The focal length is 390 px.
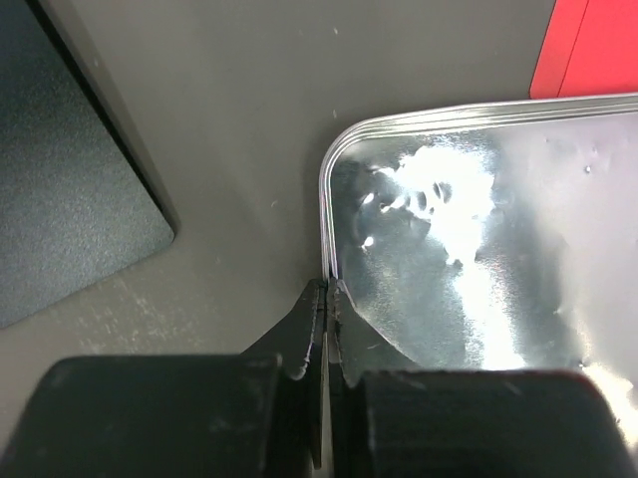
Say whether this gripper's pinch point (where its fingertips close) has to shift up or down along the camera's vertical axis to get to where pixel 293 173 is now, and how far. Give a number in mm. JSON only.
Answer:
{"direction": "up", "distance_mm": 43}

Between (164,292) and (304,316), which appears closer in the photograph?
(304,316)

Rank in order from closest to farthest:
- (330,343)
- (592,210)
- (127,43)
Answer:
1. (330,343)
2. (127,43)
3. (592,210)

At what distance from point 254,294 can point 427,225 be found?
0.070 meters

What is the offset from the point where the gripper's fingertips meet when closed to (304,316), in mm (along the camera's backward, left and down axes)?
(43, 6, 2)

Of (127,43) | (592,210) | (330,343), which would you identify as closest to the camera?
(330,343)

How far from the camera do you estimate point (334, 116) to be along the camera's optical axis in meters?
0.137

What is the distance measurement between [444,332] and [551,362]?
0.053m

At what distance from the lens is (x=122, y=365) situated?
3.4 cm

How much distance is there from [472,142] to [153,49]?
0.374ft

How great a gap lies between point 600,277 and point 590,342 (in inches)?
1.16

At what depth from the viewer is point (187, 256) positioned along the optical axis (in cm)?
14.1

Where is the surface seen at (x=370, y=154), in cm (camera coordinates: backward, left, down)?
(-13.9, -1.7, -3.0)

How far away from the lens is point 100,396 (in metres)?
0.032

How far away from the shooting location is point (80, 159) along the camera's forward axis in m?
0.124

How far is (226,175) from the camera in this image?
0.137 m

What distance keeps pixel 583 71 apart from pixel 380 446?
0.538 feet

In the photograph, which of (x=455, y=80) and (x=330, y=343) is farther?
(x=455, y=80)

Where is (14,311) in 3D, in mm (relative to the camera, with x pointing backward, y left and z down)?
(-134, 108, 25)

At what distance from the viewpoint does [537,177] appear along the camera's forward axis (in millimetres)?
147

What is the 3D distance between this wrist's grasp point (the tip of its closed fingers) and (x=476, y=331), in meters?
0.066

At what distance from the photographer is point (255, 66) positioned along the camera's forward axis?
0.130 m

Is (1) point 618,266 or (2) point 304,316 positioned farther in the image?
(1) point 618,266

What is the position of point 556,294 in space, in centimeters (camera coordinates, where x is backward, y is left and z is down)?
(-16.1, -9.7, 2.3)

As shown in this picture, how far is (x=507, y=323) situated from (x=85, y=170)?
16.9 cm

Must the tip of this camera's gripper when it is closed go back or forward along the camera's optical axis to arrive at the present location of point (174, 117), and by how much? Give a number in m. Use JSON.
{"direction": "back", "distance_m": 0.018}

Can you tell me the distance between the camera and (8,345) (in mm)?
141
